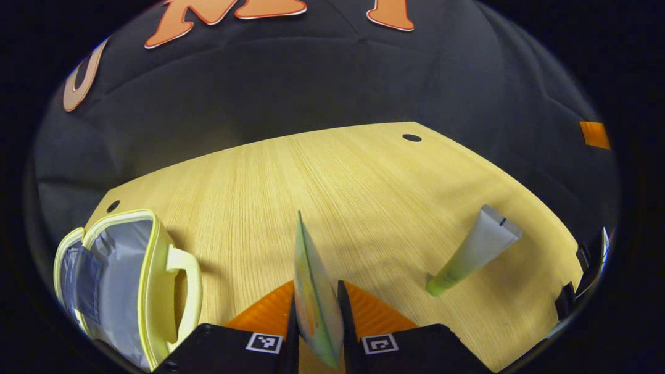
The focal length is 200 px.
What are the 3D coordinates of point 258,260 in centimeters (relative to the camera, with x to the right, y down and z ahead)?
(-8.8, 9.8, 20.7)

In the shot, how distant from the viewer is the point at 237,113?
0.412 metres

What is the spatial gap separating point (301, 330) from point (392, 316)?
0.051 meters

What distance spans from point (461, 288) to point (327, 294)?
184mm

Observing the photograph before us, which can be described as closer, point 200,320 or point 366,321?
point 366,321

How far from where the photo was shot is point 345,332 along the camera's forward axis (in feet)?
0.237

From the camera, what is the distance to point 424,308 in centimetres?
15.2

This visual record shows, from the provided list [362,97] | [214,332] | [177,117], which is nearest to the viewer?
[214,332]

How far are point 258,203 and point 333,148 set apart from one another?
0.231 meters

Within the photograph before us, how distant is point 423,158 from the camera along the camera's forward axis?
16.09 inches

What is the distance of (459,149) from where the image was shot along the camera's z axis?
47.5cm

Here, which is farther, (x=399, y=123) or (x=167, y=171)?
(x=399, y=123)

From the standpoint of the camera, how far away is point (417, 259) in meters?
0.207

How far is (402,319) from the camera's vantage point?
0.079 m

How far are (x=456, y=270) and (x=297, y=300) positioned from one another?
5.29 inches

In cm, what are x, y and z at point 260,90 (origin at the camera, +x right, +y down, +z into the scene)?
(-16.5, -26.4, 39.5)

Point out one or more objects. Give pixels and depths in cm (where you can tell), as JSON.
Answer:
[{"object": "green cap", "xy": [437, 287], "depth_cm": 15.8}, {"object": "wooden table", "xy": [346, 184], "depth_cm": 32.9}, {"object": "thin green sachet", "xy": [314, 289], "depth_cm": 9.3}, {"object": "pale yellow suitcase", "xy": [124, 277]}]

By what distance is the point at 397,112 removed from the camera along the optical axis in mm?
579
